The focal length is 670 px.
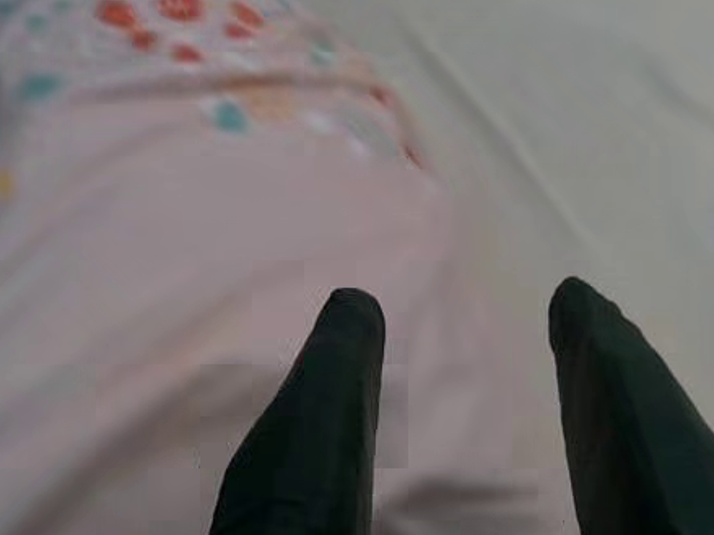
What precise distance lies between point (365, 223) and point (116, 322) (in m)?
0.161

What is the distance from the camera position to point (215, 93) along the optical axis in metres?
0.399

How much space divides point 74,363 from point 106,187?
9.0 cm

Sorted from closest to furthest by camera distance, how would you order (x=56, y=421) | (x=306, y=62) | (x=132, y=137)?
1. (x=56, y=421)
2. (x=132, y=137)
3. (x=306, y=62)

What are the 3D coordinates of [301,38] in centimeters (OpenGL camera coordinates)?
(-4.6, 19.0, -54.2)

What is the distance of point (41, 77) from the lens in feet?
1.177

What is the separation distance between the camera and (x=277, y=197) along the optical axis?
36.2 cm

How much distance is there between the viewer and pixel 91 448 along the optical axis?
245mm

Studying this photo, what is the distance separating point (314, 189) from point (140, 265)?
13.2cm

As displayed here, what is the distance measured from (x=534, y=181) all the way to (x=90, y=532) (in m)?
0.501

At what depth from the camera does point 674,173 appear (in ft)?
1.995

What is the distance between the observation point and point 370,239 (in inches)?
14.67

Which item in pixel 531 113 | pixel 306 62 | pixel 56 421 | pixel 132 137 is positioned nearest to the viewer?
pixel 56 421

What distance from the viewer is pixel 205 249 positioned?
11.94 inches

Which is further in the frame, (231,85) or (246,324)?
(231,85)

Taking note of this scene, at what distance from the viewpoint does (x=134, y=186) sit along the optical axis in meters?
0.311

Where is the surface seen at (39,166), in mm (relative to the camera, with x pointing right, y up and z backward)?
(-139, 45, -299)

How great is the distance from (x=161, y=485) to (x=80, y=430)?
0.046m

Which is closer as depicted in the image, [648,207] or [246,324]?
[246,324]

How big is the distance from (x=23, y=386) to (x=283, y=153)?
0.679 feet

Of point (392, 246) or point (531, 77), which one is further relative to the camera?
point (531, 77)

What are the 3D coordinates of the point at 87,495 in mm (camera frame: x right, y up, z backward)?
(-95, -81, -246)

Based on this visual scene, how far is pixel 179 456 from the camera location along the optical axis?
0.911 feet
